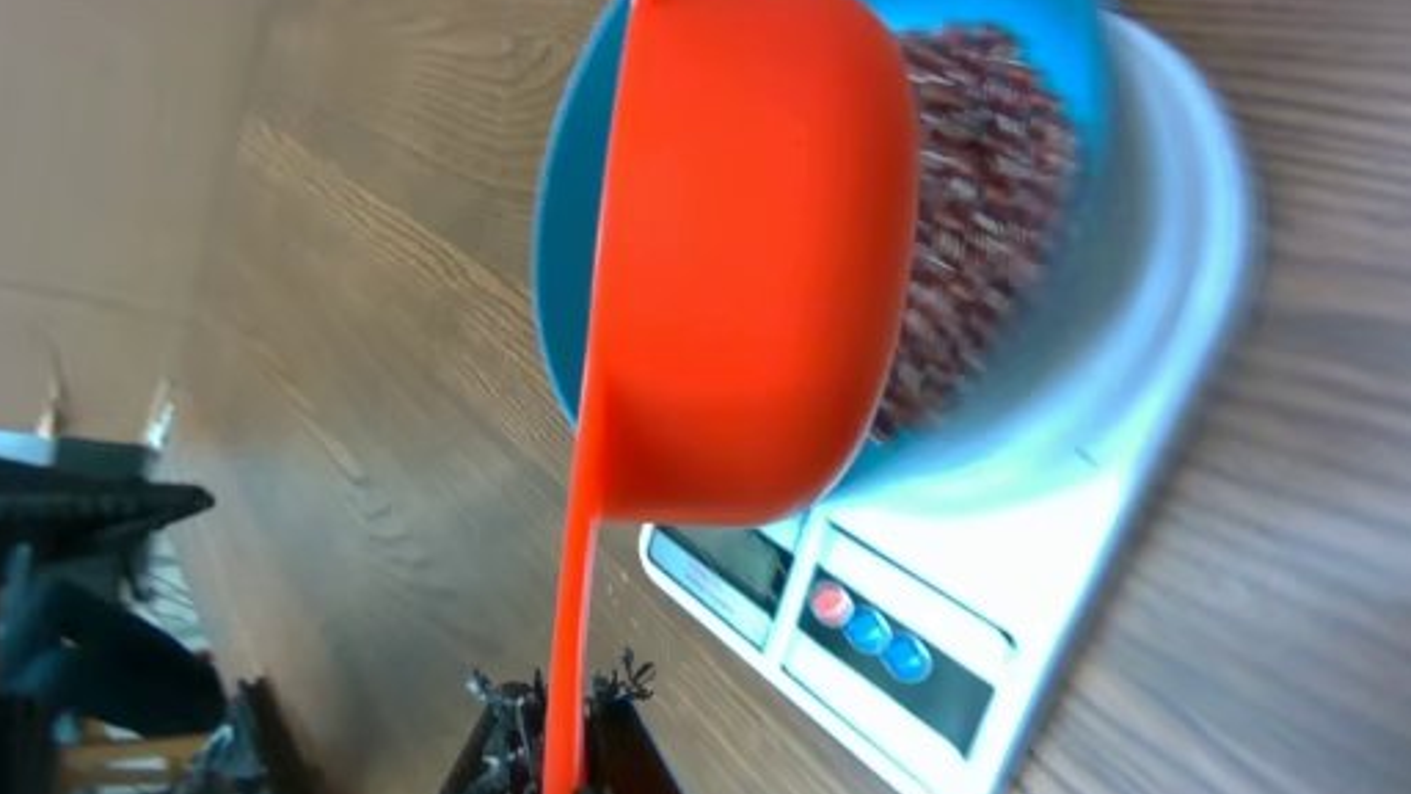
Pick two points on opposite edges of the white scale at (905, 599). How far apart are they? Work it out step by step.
True size ≈ 18.7 cm
Edge pixels: (792, 699), (1249, 199)
Size in the image = √((1249 - 792)² + (699 - 199)²) = 677 px
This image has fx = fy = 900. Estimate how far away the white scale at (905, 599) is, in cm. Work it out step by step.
Depth = focal length × true size / size in the image = 900 × 18.7 / 677 = 24.9 cm
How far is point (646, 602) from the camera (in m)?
0.369
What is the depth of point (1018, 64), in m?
0.224
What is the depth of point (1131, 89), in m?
0.207
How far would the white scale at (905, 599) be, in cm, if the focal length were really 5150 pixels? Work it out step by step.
Depth = focal length × true size / size in the image = 5150 × 18.7 / 677 = 142.3 cm
